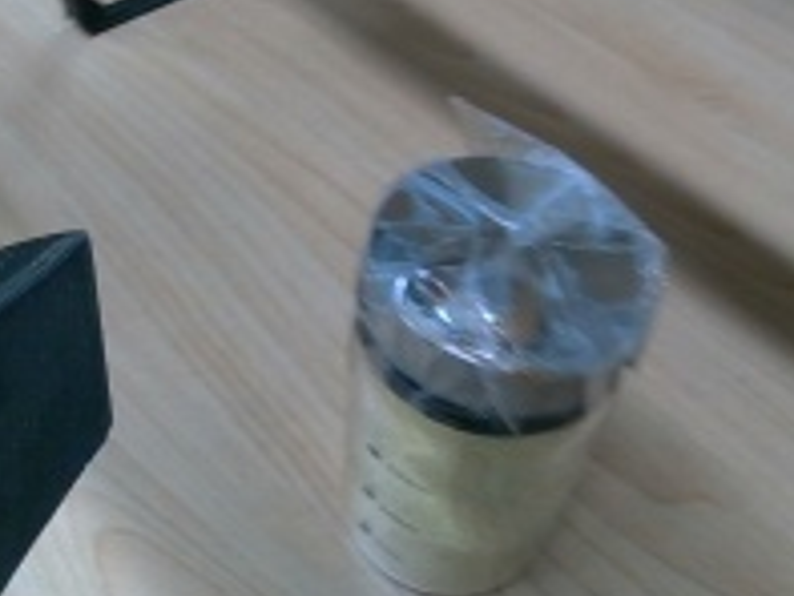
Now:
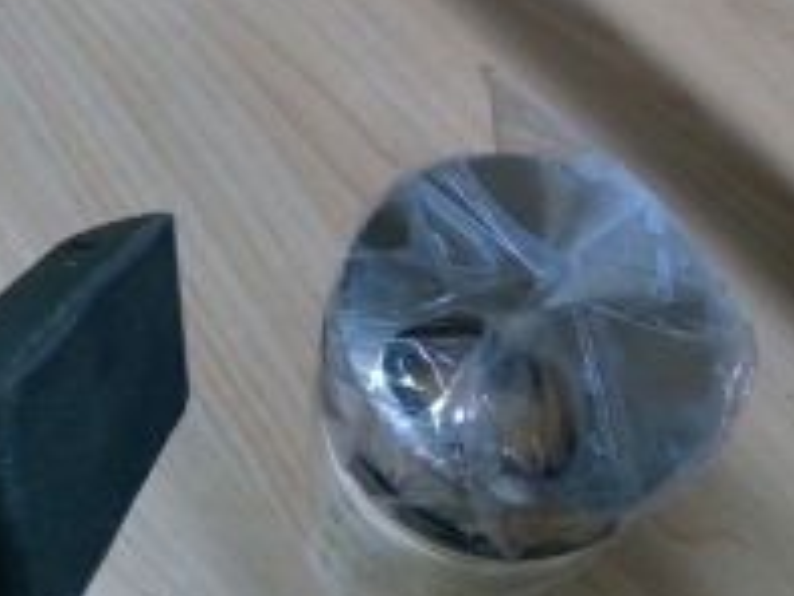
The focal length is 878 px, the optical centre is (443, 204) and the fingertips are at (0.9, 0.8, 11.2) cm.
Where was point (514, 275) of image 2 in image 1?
[490, 228]
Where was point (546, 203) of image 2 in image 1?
[509, 185]
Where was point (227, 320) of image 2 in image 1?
[259, 361]
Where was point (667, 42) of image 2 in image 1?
[603, 113]
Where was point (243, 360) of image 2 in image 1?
[276, 391]
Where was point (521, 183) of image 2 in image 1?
[490, 173]
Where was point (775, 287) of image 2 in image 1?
[714, 295]
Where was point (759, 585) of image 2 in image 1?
[734, 533]
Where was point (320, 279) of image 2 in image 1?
[334, 319]
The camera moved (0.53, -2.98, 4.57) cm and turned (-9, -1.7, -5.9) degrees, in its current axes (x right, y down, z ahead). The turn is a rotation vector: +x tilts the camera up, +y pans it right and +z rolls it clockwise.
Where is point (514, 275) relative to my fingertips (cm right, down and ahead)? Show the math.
In image 1: (490, 228)
Lens distortion: small
Without the rotation = (490, 228) rotated by (9, 1.7, 5.9) degrees = (521, 96)
Shift in y = 96 - 275 = -179 px
Pixels from centre = 96 - 204 = -108 px
Depth = (focal length · move down - pixels from centre · move ahead) / shift = (878 · (-2.98) - (-108) · 4.57) / (-179) = (-2616.44 - (-493.56)) / (-179) = -2122.88 / (-179) = 11.9 cm
Right of the camera = (x - centre x) · depth / focal length = (514 - 443) · 11.9 / 878 = 1.0 cm
Down from the camera = (y - centre y) · depth / focal length = (275 - 204) · 11.9 / 878 = 1.0 cm
Offset = (right, down, depth) - fingertips = (1.0, 1.0, 11.9) - (0.9, 0.8, 11.2) = (0.1, 0.2, 0.7) cm
Is that point where the fingertips would close? maybe
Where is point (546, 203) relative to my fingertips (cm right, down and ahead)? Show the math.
In image 1: (509, 185)
Lens distortion: small
Without the rotation = (509, 185) rotated by (9, 1.7, 5.9) degrees = (545, 54)
Shift in y = 54 - 203 = -149 px
Pixels from centre = 54 - 204 = -150 px
Depth = (focal length · move down - pixels from centre · move ahead) / shift = (878 · (-2.98) - (-150) · 4.57) / (-149) = (-2616.44 - (-685.5)) / (-149) = -1930.94 / (-149) = 13.0 cm
Right of the camera = (x - centre x) · depth / focal length = (546 - 443) · 13.0 / 878 = 1.5 cm
Down from the camera = (y - centre y) · depth / focal length = (203 - 204) · 13.0 / 878 = 0.0 cm
Offset = (right, down, depth) - fingertips = (1.5, 0.0, 13.0) - (0.9, 0.8, 11.2) = (0.6, -0.8, 1.8) cm
Is that point where the fingertips would close? no
